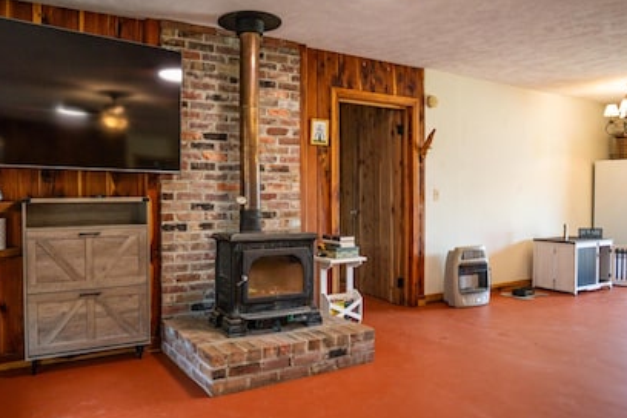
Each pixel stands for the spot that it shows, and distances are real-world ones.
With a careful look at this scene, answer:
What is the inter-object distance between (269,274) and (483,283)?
265 centimetres

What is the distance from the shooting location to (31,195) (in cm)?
287

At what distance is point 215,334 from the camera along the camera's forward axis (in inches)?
118

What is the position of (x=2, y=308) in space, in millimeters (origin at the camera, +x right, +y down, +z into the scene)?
(-1948, 619, 2847)

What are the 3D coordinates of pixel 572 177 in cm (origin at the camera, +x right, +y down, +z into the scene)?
(334, -42, 646)

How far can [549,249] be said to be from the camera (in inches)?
227

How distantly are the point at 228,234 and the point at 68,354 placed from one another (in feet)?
3.99

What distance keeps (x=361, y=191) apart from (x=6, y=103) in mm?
3589

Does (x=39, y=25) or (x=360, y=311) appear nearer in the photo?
(x=39, y=25)

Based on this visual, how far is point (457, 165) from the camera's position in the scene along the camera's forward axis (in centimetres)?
515

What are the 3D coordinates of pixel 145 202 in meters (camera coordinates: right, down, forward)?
(-1.14, -0.05, 3.12)

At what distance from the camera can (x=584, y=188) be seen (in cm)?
665

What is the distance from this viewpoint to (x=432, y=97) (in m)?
4.83

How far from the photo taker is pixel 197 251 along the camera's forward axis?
11.2 ft

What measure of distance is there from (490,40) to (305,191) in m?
1.90

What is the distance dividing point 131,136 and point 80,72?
1.61ft

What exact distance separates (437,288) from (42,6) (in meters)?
4.24

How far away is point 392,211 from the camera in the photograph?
4.93 m

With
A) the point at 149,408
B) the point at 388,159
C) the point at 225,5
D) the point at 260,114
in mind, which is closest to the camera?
the point at 149,408

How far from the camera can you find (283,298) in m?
3.19

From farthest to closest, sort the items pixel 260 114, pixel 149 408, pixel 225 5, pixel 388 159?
pixel 388 159, pixel 260 114, pixel 225 5, pixel 149 408

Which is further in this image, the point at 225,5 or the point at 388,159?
the point at 388,159

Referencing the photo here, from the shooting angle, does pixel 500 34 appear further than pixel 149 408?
Yes
